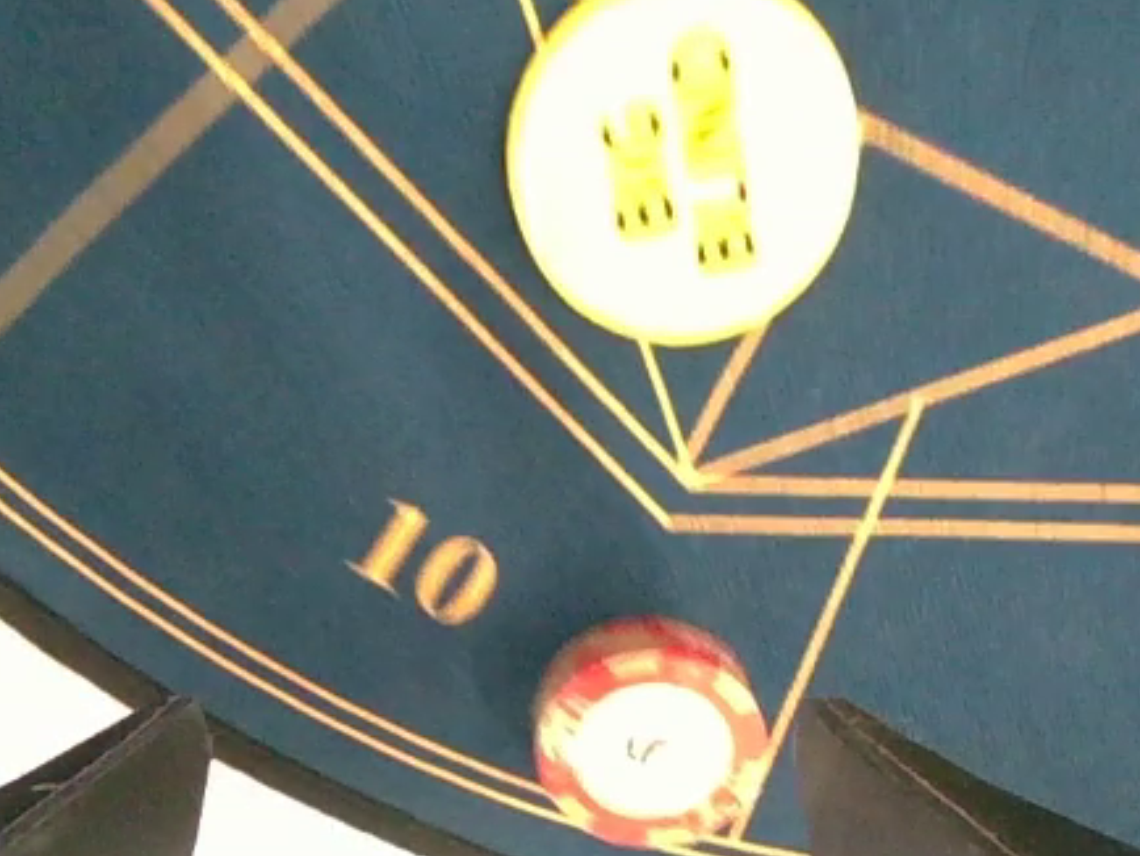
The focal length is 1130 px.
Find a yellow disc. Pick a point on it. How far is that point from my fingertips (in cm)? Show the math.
Where the fingertips would meet: pixel (508, 711), depth ≈ 14.9 cm
Yellow disc: pixel (686, 116), depth ≈ 16.1 cm
Ahead = object depth - fingertip depth = 16.1 - 14.9 = 1.2 cm
Right of the fingertips ≈ 2.5 cm
Down from the fingertips ≈ -8.3 cm
Straight-line distance = sqrt(ahead^2 + right^2 + down^2) = sqrt(1.2^2 + 2.5^2 + (-8.3)^2) = 8.8 cm
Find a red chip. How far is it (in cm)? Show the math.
Position in the image: (647, 712)
Edge pixels: (537, 732), (765, 732)
Apparent size = 765 - 537 = 228 px
True size ≈ 4.0 cm
Depth = focal length * true size / apparent size = 1130 * 4.0 / 228 = 19.8 cm
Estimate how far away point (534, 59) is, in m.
0.16
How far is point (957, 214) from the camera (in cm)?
17.2
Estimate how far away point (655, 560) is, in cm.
19.7
